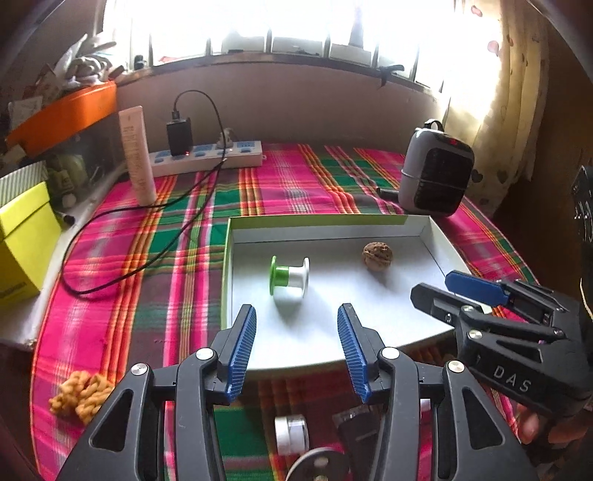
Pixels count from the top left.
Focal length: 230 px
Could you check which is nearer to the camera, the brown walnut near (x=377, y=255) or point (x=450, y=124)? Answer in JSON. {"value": "brown walnut near (x=377, y=255)"}
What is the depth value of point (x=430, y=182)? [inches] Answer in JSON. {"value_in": 10.5}
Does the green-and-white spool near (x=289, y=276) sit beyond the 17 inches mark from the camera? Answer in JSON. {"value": false}
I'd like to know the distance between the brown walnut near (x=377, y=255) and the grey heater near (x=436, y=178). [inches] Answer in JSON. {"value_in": 6.5}
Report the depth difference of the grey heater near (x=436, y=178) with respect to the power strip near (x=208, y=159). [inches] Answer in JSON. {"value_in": -3.2}
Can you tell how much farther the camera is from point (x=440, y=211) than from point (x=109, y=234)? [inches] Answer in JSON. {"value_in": 2.8}
